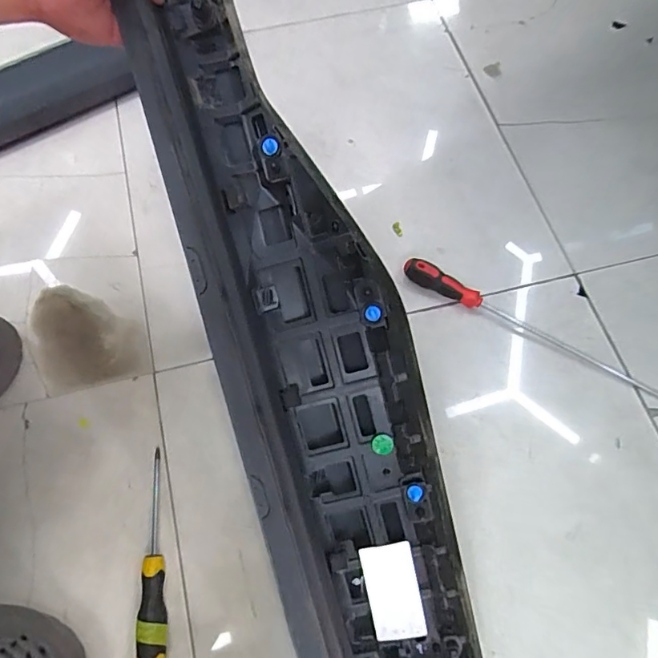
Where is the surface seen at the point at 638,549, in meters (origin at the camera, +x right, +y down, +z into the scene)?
(0.356, 0.256, 0.572)

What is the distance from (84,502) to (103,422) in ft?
0.319

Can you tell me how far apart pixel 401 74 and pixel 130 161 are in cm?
47.7

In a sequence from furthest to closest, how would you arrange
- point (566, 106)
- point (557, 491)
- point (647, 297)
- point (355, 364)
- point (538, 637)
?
point (566, 106) → point (647, 297) → point (557, 491) → point (538, 637) → point (355, 364)

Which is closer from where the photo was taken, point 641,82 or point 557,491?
point 557,491

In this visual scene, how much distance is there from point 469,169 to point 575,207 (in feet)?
0.560

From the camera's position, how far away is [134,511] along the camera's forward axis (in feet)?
1.795

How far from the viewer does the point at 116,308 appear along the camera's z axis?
65.0 centimetres

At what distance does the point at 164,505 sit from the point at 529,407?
18.57 inches

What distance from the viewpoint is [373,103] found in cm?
79.3

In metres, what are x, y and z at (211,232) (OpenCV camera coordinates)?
(-0.100, -0.082, 0.394)

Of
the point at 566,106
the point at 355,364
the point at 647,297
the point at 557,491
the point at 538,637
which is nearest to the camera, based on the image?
the point at 355,364

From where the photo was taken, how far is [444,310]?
0.670 metres

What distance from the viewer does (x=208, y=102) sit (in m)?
0.426

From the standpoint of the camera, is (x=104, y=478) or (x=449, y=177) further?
(x=449, y=177)

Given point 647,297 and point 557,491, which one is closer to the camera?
point 557,491

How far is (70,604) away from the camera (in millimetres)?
501

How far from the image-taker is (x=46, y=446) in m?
0.574

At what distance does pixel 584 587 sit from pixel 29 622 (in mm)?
608

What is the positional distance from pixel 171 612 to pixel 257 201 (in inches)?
17.70

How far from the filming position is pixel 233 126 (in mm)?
431

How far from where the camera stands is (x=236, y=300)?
1.309 feet

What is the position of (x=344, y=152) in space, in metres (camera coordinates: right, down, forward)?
(0.022, -0.284, 0.771)
